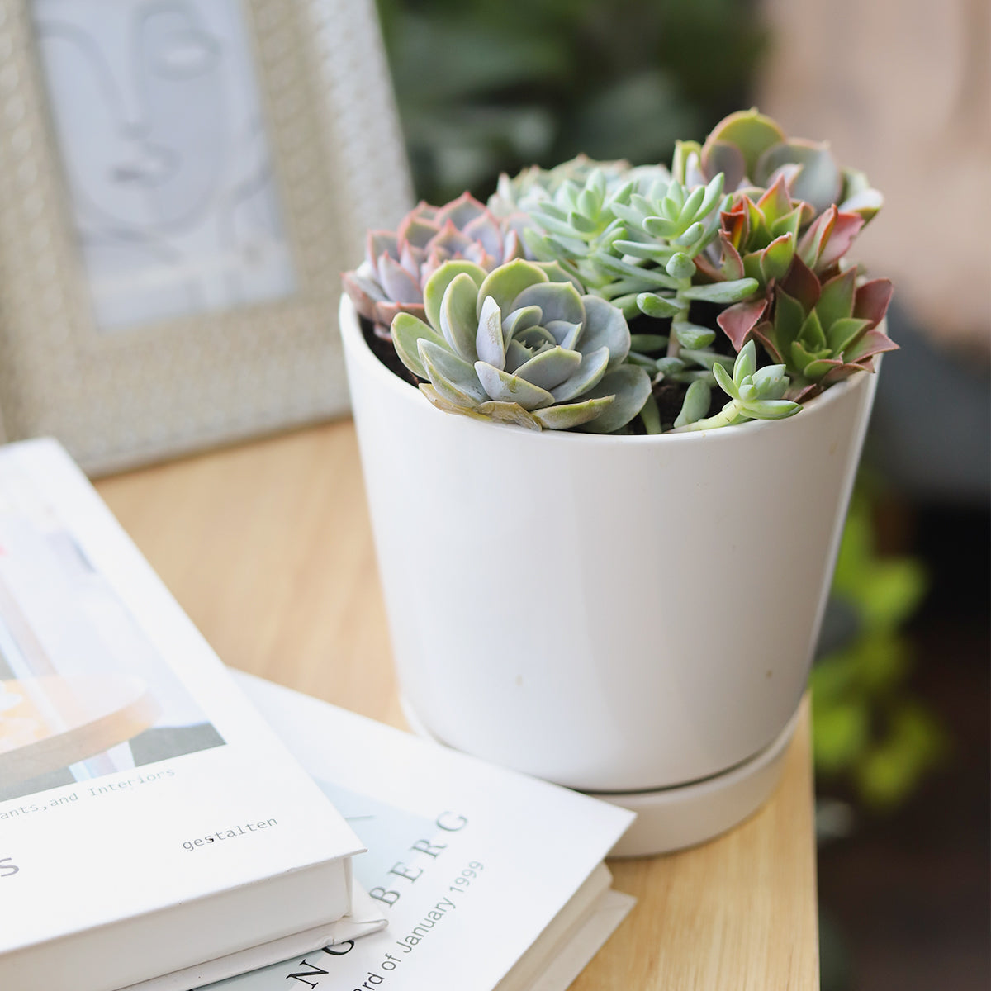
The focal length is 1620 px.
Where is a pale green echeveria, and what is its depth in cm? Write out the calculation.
Position in the image: (521, 348)
Opposite edges: (396, 315), (648, 386)
Span in the image = sqrt((648 - 396)^2 + (386 - 315)^2) = 262 px
Physical span: about 7.1 cm
Distance = focal length * physical span / span in the image = 1620 * 7.1 / 262 = 43.9 cm
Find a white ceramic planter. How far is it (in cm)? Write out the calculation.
Position in the image: (605, 583)
Opposite edges: (380, 547), (819, 614)
Span in the image = sqrt((819 - 380)^2 + (614 - 547)^2) = 444 px
Physical span: about 12.7 cm
Distance = focal length * physical span / span in the image = 1620 * 12.7 / 444 = 46.3 cm
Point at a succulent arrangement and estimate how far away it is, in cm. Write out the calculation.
Position in the image: (637, 288)
Opposite edges: (363, 316), (887, 281)
Span in the image = sqrt((887 - 363)^2 + (316 - 281)^2) = 525 px
Physical span: about 14.9 cm
Distance = focal length * physical span / span in the image = 1620 * 14.9 / 525 = 46.0 cm
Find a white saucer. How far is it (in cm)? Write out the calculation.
Position in the image: (689, 799)
Opposite edges: (410, 725), (763, 799)
Span in the image = sqrt((763 - 410)^2 + (799 - 725)^2) = 361 px
Physical span: about 11.5 cm
Distance = focal length * physical span / span in the image = 1620 * 11.5 / 361 = 51.6 cm
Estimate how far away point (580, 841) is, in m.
0.483
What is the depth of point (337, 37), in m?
0.698
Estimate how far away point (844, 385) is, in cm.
44.8
